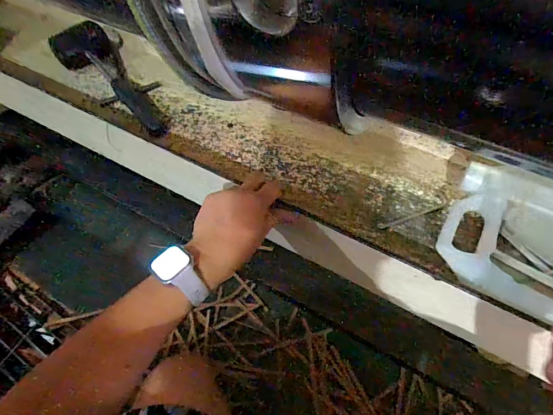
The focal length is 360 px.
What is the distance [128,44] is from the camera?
0.63m

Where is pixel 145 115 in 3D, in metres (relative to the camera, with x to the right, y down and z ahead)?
(-0.213, -0.150, 0.584)

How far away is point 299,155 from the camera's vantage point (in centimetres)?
53.2

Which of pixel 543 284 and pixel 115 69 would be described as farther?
pixel 115 69

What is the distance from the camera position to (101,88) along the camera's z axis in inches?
26.03

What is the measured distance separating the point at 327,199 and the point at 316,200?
1.5cm

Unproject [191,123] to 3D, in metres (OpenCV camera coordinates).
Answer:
(-0.136, -0.134, 0.576)

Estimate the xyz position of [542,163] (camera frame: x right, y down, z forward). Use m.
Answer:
(0.145, -0.024, 0.196)

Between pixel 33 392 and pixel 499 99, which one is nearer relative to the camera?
pixel 499 99

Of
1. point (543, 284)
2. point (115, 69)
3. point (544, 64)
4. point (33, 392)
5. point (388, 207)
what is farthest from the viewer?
point (115, 69)

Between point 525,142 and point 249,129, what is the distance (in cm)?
41.6

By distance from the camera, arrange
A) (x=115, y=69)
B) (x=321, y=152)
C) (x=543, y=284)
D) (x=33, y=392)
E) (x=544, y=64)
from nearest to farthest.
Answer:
(x=544, y=64), (x=33, y=392), (x=543, y=284), (x=321, y=152), (x=115, y=69)

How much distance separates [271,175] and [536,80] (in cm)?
35.7

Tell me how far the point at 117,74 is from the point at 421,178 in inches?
21.16

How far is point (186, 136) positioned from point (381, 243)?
12.99 inches

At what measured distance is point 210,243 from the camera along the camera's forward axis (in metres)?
0.39

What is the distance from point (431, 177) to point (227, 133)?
30.7 cm

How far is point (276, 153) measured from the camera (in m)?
0.53

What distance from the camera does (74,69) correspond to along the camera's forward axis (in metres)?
0.67

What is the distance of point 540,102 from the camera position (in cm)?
18.7

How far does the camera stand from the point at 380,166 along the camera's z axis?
0.51m

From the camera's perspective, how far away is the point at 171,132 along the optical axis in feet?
1.84

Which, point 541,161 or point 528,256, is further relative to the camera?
point 528,256
